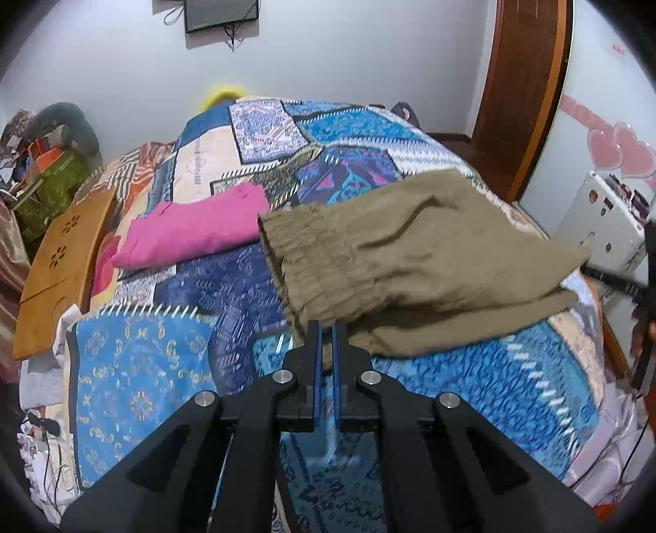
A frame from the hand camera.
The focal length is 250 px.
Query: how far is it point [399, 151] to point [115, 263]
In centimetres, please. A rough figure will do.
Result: 55 centimetres.
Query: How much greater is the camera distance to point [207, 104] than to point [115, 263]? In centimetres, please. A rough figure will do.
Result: 88 centimetres.
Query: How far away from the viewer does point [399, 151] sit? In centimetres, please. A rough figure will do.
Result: 47 centimetres.
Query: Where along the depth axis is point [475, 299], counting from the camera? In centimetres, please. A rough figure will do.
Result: 17 centimetres.
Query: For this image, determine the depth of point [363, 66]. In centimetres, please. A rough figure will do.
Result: 129 centimetres.
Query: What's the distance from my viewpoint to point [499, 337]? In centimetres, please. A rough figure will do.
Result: 16 centimetres.
